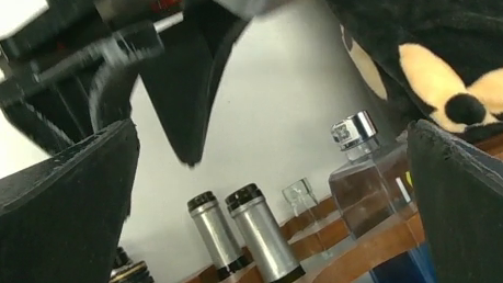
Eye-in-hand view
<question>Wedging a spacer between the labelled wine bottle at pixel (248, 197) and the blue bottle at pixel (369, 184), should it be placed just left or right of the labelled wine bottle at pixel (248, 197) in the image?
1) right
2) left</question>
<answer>1</answer>
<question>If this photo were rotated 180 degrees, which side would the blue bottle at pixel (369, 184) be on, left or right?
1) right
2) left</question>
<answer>2</answer>
